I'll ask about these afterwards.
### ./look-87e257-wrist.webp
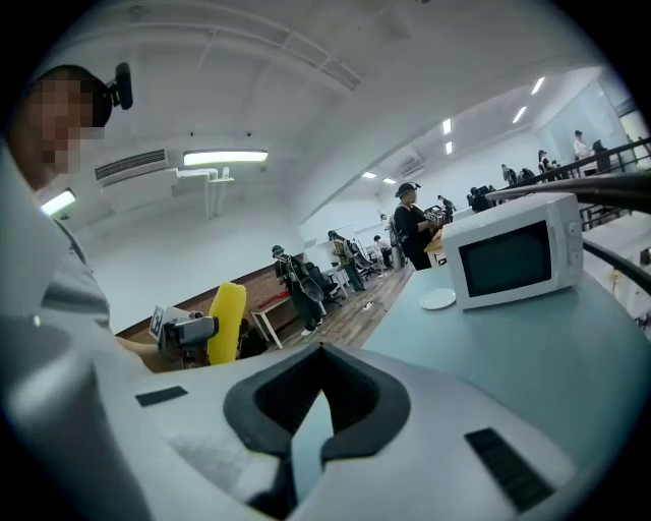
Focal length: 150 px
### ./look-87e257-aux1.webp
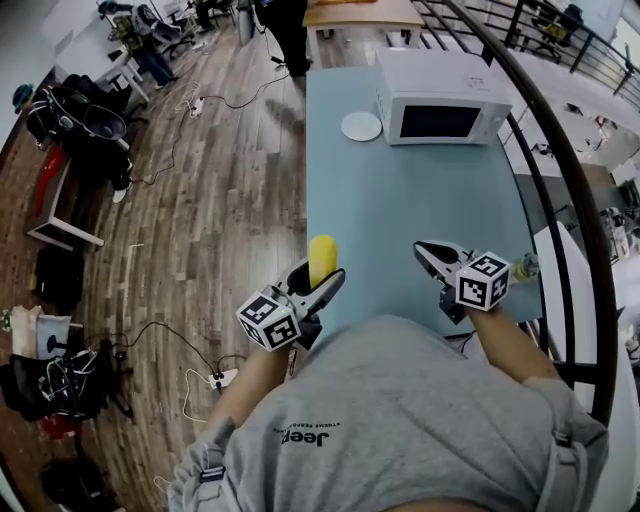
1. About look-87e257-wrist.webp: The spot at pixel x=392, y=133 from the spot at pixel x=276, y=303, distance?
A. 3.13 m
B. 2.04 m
A
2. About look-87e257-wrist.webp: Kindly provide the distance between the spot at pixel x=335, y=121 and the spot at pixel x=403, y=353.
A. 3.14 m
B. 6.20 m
A
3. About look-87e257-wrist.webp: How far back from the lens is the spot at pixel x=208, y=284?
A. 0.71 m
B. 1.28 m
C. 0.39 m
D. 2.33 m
D
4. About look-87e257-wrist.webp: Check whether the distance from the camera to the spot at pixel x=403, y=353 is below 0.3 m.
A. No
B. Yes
A
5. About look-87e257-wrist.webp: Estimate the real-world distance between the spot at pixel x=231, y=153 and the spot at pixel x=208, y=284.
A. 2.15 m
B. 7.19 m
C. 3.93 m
A
